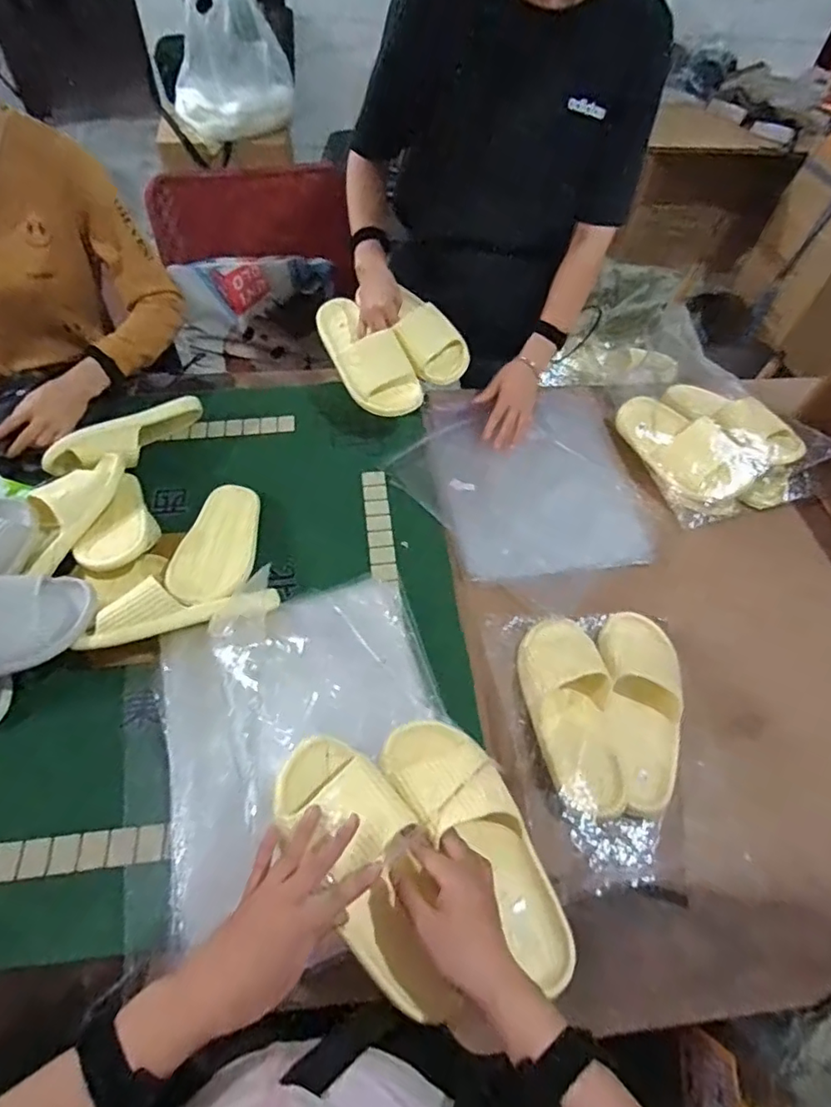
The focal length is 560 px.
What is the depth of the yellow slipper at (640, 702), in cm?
73.9
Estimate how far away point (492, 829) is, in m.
0.49
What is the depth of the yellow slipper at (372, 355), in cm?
96.4
